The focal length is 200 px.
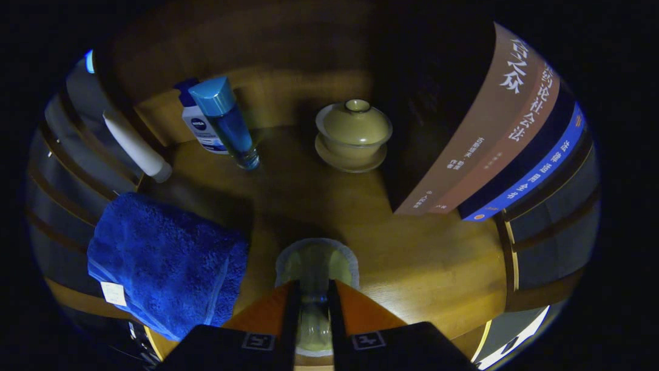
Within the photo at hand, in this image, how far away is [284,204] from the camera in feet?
0.695

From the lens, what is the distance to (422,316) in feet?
0.468

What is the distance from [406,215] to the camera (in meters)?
0.206

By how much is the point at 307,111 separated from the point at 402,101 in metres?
0.133

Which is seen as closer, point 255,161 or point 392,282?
point 392,282

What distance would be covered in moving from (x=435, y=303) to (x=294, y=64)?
331mm

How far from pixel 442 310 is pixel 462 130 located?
0.198 metres

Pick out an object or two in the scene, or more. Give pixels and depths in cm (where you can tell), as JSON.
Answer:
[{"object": "white tube", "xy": [136, 146]}, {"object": "small clear glass cup", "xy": [316, 266]}, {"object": "lidded tea bowl", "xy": [354, 134], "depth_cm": 18.4}, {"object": "white bottle", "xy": [198, 127], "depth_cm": 19.6}, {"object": "blue bottle", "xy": [225, 121], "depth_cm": 15.9}]

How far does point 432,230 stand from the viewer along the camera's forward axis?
7.71 inches

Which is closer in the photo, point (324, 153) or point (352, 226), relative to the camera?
point (352, 226)

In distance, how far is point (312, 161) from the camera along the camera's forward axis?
0.245 metres

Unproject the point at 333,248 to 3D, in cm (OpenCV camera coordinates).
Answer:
(0.4, 5.9, 15.6)

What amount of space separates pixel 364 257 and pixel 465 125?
15.8 centimetres

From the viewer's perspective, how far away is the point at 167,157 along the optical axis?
9.98 inches

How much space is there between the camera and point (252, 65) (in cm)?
17.4

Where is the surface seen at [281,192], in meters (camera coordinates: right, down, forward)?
(-0.055, 0.008, 0.221)

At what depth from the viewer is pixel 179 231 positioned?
130 mm
